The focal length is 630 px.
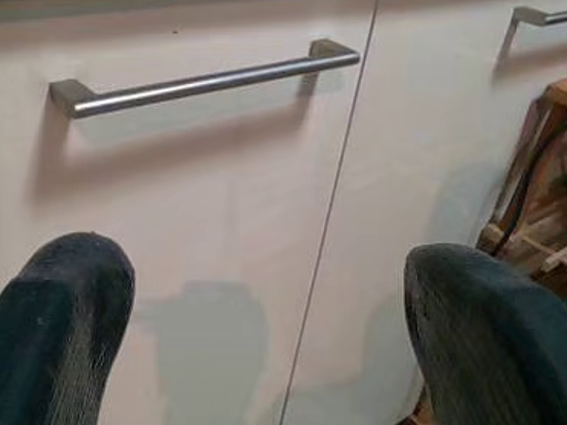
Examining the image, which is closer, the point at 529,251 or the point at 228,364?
the point at 228,364

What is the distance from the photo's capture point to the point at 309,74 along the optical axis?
0.435 metres

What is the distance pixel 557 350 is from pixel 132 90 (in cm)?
27.3

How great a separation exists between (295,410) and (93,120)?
0.497m

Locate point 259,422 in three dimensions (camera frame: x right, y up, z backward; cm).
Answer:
(-2.7, -22.8, -67.7)

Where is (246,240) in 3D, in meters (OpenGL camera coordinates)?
(-0.029, -0.022, -0.488)

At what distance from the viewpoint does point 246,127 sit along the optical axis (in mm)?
419

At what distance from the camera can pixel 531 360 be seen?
0.227ft

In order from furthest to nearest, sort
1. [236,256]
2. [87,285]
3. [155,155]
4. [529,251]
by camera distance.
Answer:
[529,251]
[236,256]
[155,155]
[87,285]

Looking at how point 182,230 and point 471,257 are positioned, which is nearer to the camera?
point 471,257

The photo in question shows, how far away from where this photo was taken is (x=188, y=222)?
0.430 m

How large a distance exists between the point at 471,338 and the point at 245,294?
452mm

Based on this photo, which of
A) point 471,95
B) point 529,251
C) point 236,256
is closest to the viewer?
point 236,256

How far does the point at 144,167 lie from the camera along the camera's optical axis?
36.9 centimetres

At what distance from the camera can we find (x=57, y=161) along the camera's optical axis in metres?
0.323

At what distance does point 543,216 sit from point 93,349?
826 millimetres

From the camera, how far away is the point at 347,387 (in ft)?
2.572

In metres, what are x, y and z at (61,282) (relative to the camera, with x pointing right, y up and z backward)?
(-0.028, -0.009, -0.077)

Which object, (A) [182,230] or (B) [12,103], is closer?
(B) [12,103]

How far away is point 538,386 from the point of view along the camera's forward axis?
6.7 centimetres

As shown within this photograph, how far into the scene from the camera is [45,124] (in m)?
0.307

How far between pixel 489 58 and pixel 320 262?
0.247 meters

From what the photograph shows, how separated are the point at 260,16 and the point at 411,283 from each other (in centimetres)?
30.2
